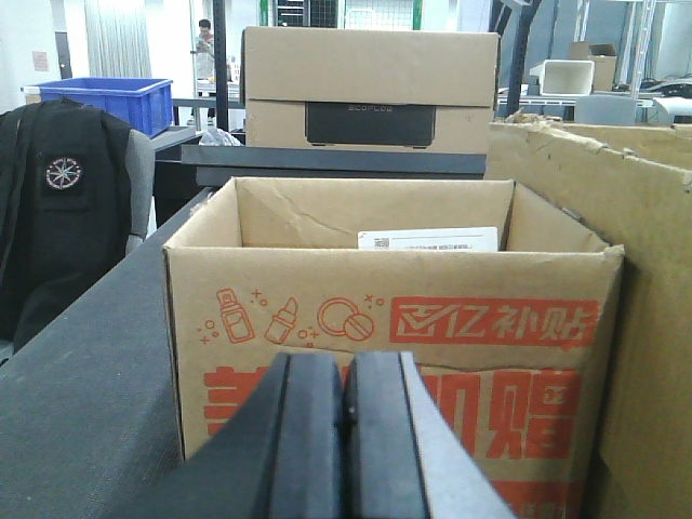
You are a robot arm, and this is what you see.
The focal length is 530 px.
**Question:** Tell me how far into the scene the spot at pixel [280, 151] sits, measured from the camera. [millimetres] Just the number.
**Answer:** 1035

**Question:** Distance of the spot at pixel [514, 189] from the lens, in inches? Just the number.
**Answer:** 14.5

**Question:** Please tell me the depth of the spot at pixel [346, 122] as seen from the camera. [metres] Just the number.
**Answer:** 1.142

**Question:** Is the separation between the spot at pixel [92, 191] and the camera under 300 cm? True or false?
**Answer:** True

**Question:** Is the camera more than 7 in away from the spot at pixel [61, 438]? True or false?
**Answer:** True

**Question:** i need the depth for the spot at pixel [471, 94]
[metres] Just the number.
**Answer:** 1.117

